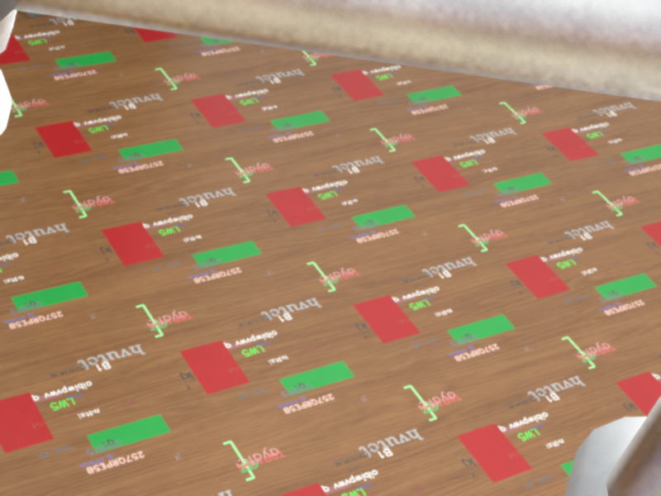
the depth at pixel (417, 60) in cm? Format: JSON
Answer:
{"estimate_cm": 61.9}
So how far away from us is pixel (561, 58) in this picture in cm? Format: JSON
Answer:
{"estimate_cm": 59.6}
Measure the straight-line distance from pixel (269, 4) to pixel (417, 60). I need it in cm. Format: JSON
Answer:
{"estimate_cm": 7.0}
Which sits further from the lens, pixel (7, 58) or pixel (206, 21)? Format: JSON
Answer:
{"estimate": "pixel (7, 58)"}
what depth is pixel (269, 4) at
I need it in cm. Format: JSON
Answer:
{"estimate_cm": 60.5}
